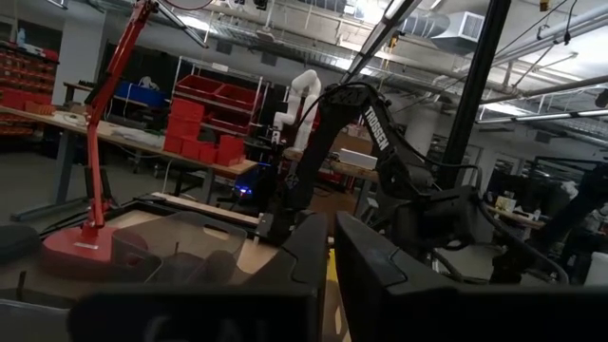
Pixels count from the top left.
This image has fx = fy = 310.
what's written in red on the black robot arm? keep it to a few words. the lettering is white, not red
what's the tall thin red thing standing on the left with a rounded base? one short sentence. it looks like an adjustable arm or stand, maybe a desk lamp.
Report the depth value at the point at (505, 186). A rough figure will do. Use a full sentence. The z-distance from the camera to the point at (505, 186) is 433 centimeters.
Work out how far the point at (408, 118) is from the camera's viewpoint. A rough figure will do. Use a full sentence. Relative to the camera, the point at (408, 118) sits at a depth of 486 centimeters.
Answer this for the image: the point at (537, 48) closer to the camera than the table at (332, 309)? Yes or no? no
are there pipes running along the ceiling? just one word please yes
